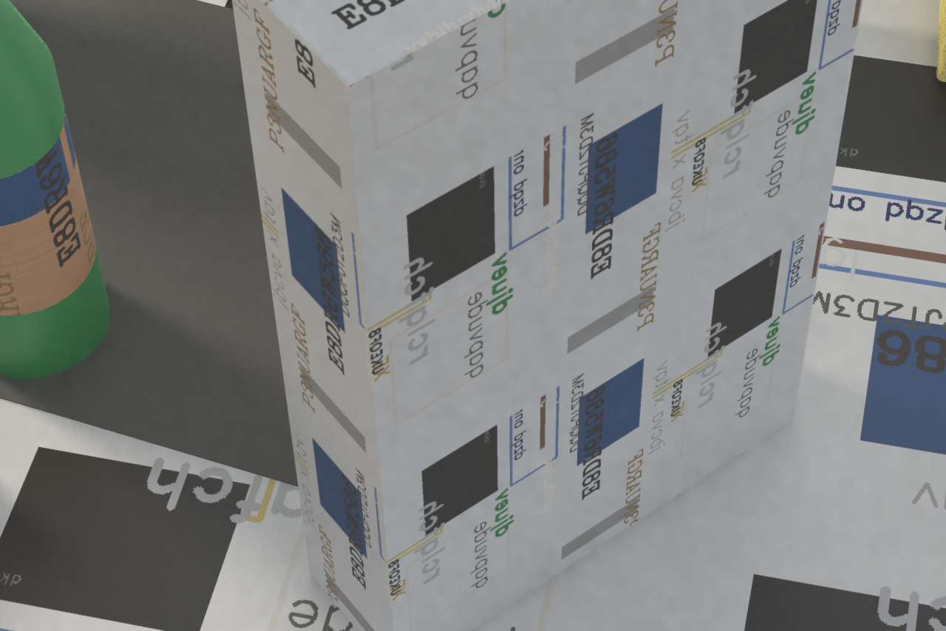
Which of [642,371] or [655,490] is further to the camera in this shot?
[655,490]

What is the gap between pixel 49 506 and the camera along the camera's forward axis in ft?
2.745

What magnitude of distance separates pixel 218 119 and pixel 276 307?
0.287m

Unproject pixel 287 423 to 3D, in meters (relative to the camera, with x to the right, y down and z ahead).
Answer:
(-0.072, 0.042, 0.858)

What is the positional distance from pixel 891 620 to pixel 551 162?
0.854 ft

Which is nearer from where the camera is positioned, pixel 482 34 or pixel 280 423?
pixel 482 34

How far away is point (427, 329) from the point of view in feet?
2.135

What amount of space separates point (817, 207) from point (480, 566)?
0.170 meters

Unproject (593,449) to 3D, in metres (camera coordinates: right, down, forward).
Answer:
(0.042, 0.047, 0.767)

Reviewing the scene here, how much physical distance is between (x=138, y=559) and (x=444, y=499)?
0.505 ft

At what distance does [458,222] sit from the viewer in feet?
2.050

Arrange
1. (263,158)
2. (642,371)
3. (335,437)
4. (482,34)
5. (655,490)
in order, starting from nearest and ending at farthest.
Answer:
(482,34)
(263,158)
(335,437)
(642,371)
(655,490)

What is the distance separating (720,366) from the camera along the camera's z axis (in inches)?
31.00

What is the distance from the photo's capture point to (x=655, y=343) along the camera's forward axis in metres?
0.745

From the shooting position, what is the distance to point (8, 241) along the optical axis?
2.660ft

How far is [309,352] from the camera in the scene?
27.03 inches

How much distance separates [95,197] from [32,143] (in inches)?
5.95

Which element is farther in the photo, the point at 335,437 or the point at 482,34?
the point at 335,437

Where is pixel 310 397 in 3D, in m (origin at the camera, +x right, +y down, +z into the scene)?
(-0.052, 0.026, 0.709)

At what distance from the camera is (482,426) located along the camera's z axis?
2.324 ft

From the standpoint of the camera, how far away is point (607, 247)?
2.247ft

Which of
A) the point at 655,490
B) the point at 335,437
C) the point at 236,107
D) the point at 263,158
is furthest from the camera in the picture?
the point at 236,107

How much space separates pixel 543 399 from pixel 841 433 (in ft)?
0.582
